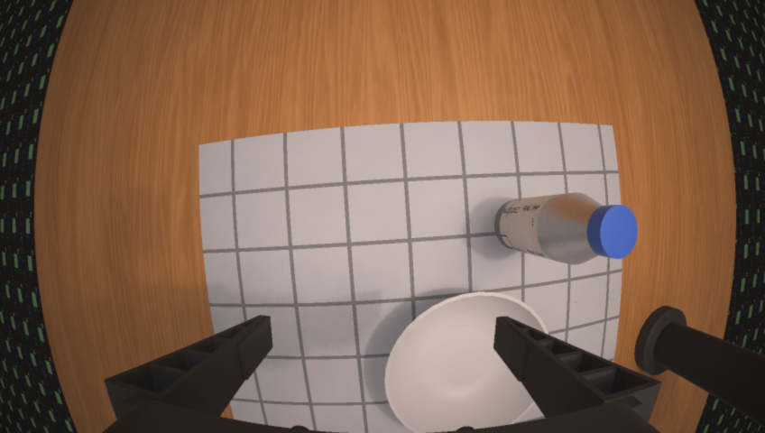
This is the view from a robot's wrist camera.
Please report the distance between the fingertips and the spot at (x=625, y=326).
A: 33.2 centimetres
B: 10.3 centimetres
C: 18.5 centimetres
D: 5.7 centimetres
A
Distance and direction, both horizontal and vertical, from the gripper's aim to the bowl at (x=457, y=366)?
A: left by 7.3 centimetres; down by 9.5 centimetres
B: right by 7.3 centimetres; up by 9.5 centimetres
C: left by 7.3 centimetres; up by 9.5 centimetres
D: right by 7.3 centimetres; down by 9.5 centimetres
D
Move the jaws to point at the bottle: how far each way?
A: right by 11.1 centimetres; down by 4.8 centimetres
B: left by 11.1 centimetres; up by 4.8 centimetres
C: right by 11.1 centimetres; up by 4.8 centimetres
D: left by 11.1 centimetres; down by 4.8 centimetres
C
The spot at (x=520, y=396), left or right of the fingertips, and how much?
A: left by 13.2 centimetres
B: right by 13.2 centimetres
B
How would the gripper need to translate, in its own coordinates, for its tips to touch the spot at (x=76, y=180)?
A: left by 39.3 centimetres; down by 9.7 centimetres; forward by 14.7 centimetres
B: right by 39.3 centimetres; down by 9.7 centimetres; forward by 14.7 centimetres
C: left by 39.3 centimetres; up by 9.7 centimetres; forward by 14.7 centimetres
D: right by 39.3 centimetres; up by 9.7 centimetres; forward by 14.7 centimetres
C
